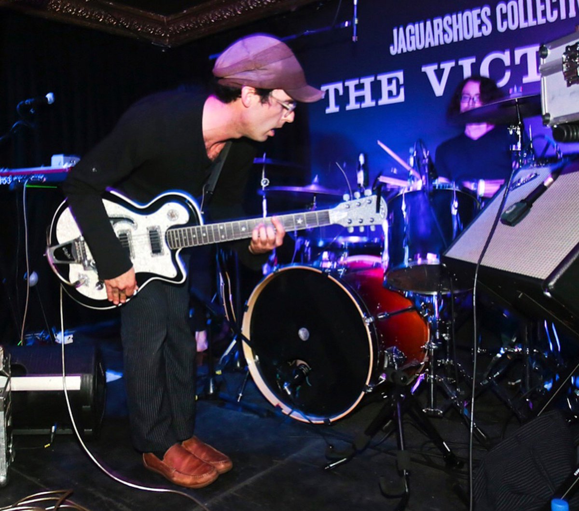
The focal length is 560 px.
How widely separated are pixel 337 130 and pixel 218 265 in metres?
2.23

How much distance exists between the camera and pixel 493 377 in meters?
3.18

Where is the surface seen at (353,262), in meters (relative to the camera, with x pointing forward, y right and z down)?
(3.17, 0.36, 0.04)

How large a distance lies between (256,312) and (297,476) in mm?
1089

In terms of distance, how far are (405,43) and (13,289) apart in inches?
165

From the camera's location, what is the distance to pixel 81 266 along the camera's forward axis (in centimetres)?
238

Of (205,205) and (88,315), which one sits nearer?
(205,205)

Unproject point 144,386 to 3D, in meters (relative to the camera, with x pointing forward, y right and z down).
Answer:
(2.38, -0.61, 0.56)

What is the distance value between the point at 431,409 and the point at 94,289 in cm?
181

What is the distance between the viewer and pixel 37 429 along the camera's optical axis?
112 inches

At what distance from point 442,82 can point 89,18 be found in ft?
11.8

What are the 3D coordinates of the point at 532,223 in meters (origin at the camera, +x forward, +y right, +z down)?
(1.47, 0.64, -0.09)

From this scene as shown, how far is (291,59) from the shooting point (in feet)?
7.18

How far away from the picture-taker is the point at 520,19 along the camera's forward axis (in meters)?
4.35

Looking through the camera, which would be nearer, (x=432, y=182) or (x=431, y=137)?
(x=432, y=182)

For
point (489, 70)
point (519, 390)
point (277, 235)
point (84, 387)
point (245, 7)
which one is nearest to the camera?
point (277, 235)

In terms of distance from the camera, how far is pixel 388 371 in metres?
2.33

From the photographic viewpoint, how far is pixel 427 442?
9.10 feet

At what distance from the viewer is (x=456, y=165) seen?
4648 mm

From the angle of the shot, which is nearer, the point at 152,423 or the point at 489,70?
the point at 152,423

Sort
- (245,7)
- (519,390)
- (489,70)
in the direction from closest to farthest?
(519,390) → (489,70) → (245,7)

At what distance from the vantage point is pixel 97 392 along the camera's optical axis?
9.49ft

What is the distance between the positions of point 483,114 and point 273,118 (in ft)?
4.24
